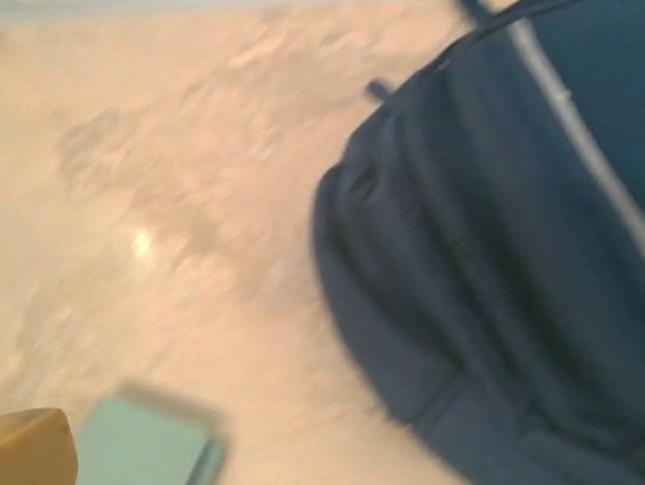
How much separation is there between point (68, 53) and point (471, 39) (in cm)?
36.8

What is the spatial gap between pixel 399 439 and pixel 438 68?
20.4 cm

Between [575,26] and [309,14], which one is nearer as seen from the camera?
[575,26]

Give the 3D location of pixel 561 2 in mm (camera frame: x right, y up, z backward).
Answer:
(139, 140, -330)

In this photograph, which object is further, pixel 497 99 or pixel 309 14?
pixel 309 14

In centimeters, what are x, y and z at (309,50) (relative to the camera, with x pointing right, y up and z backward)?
(-1.0, 15.0, -46.0)

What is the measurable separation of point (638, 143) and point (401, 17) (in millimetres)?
239

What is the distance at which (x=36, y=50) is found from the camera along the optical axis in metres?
0.537

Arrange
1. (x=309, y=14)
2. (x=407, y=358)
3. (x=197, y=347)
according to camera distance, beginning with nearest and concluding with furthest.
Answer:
(x=407, y=358), (x=197, y=347), (x=309, y=14)

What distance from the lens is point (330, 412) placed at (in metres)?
0.313

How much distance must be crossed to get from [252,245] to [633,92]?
0.236 meters

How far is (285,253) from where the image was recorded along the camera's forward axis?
14.54 inches

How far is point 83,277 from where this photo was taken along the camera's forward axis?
396mm

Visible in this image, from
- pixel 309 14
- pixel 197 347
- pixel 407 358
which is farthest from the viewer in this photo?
pixel 309 14

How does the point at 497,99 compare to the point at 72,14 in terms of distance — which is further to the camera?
the point at 72,14

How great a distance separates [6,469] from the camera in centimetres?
8.3

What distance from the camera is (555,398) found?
244 mm

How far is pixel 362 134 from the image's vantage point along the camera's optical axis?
13.79 inches

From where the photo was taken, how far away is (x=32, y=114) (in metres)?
0.492

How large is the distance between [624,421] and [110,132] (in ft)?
1.300

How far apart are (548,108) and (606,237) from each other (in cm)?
7.8

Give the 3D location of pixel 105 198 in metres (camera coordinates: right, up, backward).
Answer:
(-0.152, 0.031, -0.426)

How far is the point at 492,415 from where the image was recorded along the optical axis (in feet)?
0.827
